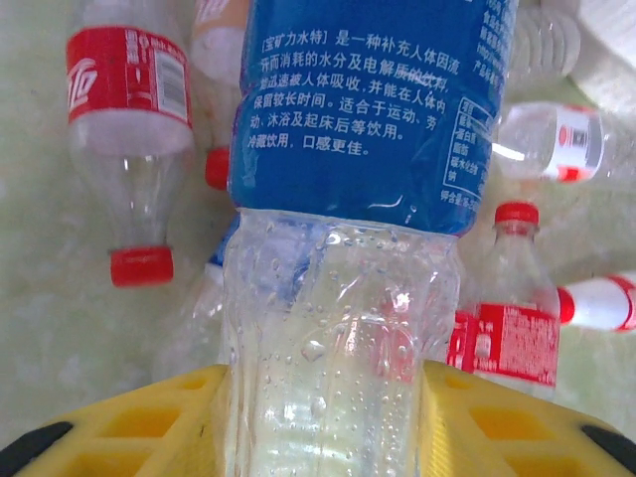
<question>i want the blue-labelled bottle seen at x=368, y=113 where the red-labelled bottle seen at x=518, y=312 is. how far left/right, up/down and forward/back in camera terms?</question>
<answer>right 4.7 inches, then down 2.7 inches, then forward 7.1 inches</answer>
<question>Is the red cap seen at x=144, y=265 more than 1.6 inches wide from edge to edge? Return a boolean.</question>
<answer>false</answer>
<question>hey, quick one: which side does the red cap seen at x=144, y=265 need to scoot toward to be centred horizontally in the picture?</question>
<answer>right</answer>
